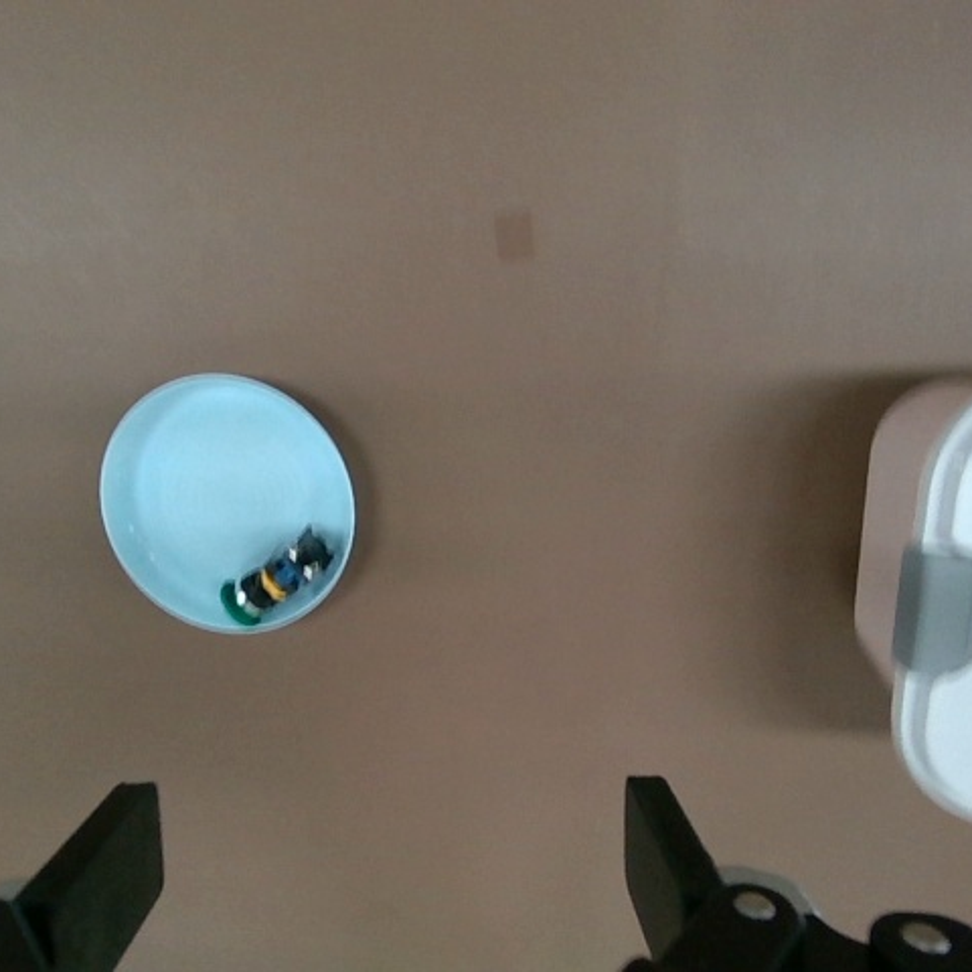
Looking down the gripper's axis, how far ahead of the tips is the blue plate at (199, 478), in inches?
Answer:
Roughly 15.9 in.
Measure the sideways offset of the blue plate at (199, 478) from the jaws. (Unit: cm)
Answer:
Should be 16.9 cm left.
